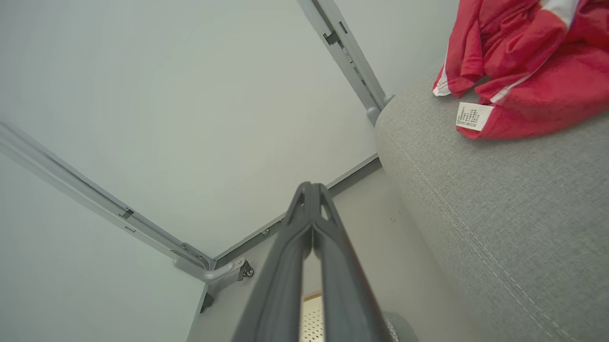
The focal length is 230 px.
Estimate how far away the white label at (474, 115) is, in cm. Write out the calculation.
Real size ≈ 2.5 cm
Edge pixels: (471, 128), (477, 104)
Size in the image = √((477 - 471)² + (128 - 104)²) = 25 px
Distance from the camera = focal length × real size / size in the image = 230 × 2.5 / 25 = 23.0 cm
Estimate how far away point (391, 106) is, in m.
0.47
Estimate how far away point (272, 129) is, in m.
0.79
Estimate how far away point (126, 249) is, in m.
0.79
